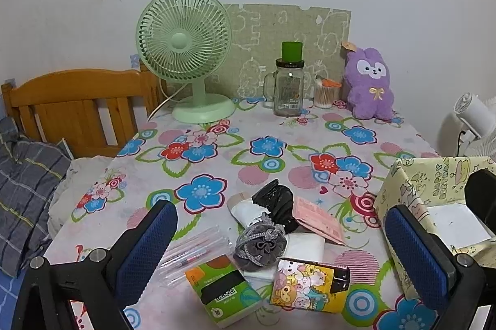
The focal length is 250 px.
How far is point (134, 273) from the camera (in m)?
0.067
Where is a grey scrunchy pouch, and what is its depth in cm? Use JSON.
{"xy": [260, 244], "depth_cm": 22.0}
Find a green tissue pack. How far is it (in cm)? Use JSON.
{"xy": [223, 288], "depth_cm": 21.1}
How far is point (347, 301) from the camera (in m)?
0.221
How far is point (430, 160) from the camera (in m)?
0.296
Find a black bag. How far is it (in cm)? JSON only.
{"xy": [278, 201], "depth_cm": 29.9}
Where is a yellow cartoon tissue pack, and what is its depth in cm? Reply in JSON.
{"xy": [306, 284], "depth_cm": 21.3}
